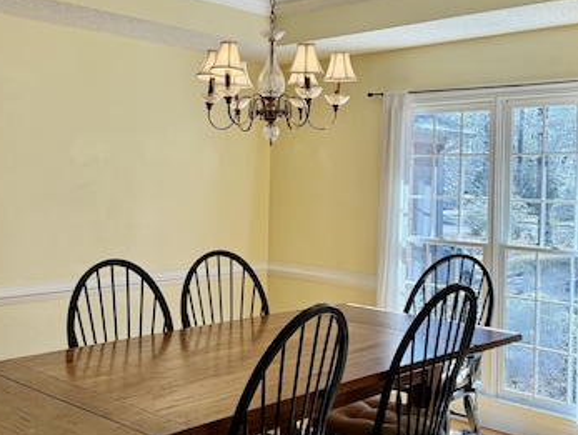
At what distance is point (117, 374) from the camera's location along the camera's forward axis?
253 cm

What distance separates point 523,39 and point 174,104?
2320 millimetres

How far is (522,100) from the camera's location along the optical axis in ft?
14.1

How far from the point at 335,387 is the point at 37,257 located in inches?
102

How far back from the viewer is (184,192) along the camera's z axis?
5050 mm

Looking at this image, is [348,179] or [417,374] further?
[348,179]

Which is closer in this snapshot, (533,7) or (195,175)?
(533,7)

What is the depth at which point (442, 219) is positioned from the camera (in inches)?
185

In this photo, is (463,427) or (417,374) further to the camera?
(463,427)

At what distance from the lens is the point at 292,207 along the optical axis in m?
5.54

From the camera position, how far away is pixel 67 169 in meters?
4.35

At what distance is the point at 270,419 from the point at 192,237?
301cm

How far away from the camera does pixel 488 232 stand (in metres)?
4.44

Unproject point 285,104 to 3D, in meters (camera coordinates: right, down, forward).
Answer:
(-0.02, -0.52, 3.25)

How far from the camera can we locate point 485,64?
443 centimetres

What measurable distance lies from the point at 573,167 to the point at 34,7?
10.3ft

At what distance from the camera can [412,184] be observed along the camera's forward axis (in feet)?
15.9

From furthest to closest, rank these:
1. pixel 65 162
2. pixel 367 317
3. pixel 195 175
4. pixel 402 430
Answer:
pixel 195 175 > pixel 65 162 > pixel 367 317 > pixel 402 430

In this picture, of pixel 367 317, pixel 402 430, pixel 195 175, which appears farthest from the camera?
pixel 195 175

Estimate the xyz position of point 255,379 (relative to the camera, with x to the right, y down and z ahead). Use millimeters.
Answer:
(-94, 451, 2022)

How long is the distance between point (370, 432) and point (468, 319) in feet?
1.90

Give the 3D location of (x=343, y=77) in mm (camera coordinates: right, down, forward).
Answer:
(244, -625, 3159)

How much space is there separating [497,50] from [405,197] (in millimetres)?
1116
